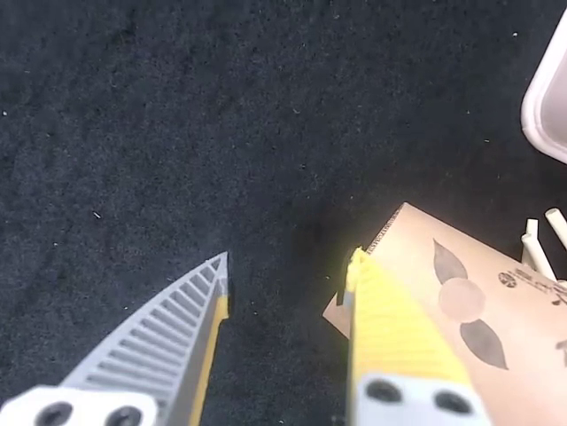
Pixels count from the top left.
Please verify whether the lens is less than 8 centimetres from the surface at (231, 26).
no
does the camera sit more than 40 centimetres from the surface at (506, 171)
no
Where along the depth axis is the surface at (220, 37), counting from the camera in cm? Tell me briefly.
Maybe 16.1 centimetres.
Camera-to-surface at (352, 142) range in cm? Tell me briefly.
Roughly 17.0 centimetres.
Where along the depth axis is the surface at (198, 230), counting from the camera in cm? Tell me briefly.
It's 17.0 centimetres away.
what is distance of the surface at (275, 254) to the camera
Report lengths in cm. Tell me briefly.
Close to 17.3 centimetres.
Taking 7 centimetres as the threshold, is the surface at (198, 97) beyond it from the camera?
yes
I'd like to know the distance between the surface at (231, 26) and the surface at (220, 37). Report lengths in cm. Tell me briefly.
Just about 0.6 centimetres.
